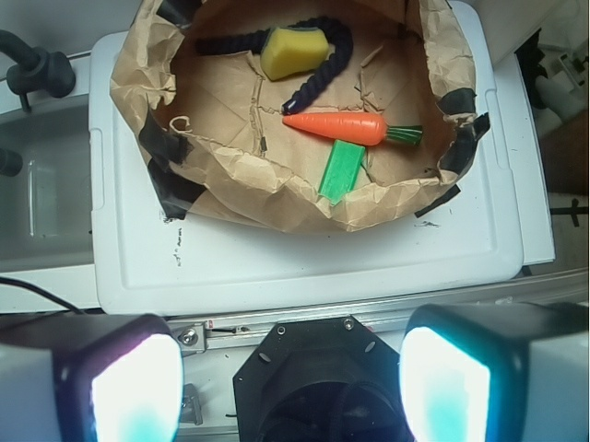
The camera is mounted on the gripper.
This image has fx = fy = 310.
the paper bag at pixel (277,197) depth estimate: 7.5 inches
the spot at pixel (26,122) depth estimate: 13.3 inches
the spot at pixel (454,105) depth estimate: 7.7 inches
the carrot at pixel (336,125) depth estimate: 11.3 inches
